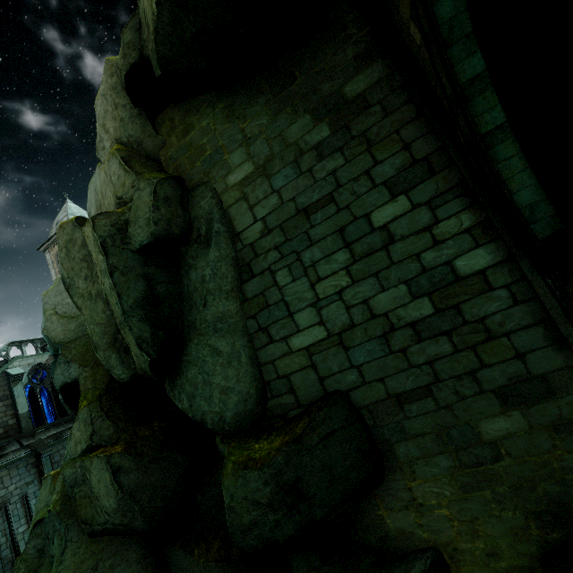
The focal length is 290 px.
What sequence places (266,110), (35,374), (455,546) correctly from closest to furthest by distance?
1. (455,546)
2. (266,110)
3. (35,374)

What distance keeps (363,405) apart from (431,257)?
3.62 meters

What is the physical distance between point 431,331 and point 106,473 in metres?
9.16

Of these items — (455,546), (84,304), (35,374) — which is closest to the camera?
(455,546)

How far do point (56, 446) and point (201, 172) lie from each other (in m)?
22.5

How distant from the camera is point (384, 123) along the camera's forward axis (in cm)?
651

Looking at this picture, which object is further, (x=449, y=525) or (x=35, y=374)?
(x=35, y=374)

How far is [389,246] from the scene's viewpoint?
6.43 m

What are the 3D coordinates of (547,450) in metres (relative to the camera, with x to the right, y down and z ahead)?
(4.85, 3.06, 5.33)

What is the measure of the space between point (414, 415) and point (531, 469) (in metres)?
2.12

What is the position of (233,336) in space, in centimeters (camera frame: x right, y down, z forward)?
(-144, 134, 775)

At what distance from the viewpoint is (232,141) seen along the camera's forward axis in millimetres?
8039

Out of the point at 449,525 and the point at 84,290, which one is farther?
the point at 84,290

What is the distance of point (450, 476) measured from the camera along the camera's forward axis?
5.91 meters

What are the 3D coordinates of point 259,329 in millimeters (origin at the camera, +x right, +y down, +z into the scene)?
(-728, 1133, 7633)

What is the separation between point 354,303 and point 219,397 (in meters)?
4.34

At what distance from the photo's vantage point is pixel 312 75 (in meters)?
7.18

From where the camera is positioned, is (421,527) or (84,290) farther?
(84,290)

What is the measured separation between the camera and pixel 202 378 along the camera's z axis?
779 centimetres

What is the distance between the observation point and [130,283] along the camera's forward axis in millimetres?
7707

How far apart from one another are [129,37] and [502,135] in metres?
9.59

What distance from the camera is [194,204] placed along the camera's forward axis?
27.6 ft

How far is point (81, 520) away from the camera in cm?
790
